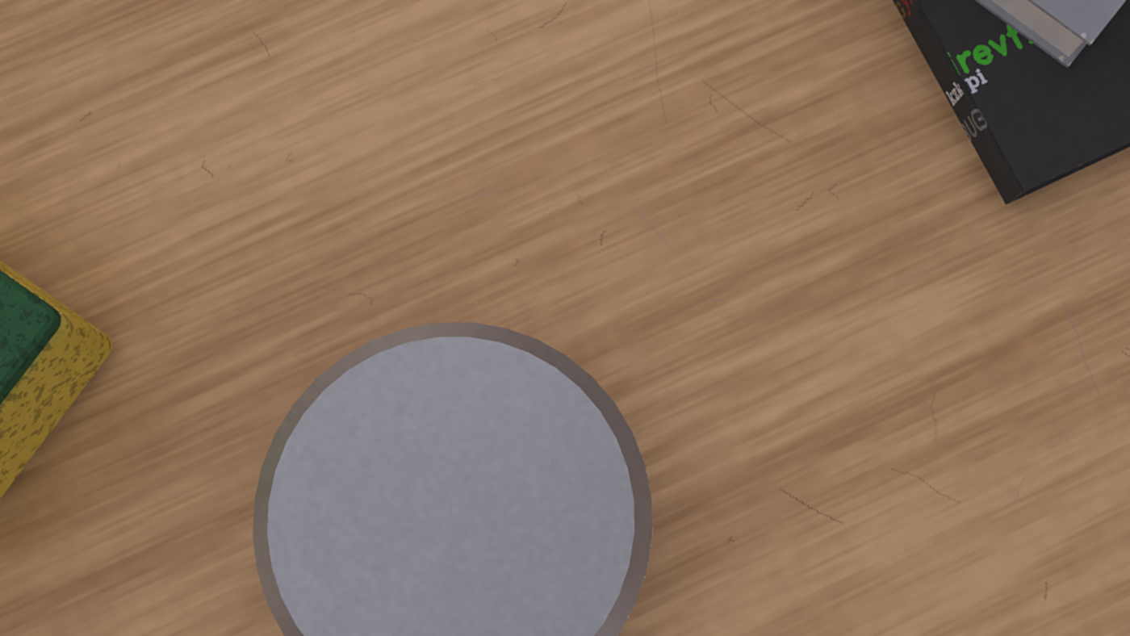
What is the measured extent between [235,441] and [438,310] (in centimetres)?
5.8

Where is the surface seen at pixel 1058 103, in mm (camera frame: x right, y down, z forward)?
(120, -52, 311)

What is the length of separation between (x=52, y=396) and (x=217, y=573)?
0.183 ft

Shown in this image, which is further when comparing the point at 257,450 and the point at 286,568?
the point at 257,450

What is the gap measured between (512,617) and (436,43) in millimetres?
147

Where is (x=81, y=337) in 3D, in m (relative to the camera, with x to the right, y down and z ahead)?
(-0.109, 0.004, 0.290)

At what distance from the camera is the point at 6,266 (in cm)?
30.3

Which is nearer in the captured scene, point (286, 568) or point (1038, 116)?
point (286, 568)

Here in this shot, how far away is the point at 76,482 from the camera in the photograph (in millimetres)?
305

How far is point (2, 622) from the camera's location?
29.8 cm

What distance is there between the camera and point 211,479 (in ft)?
1.000

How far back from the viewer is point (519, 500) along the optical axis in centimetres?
26.9

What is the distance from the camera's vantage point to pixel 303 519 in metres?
0.268

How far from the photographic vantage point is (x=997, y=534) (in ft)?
0.991

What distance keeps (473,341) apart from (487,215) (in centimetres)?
5.2

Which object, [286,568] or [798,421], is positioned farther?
[798,421]

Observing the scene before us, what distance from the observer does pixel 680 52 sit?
1.067ft

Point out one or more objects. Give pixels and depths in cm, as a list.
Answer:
- can (453,494): 26.9 cm
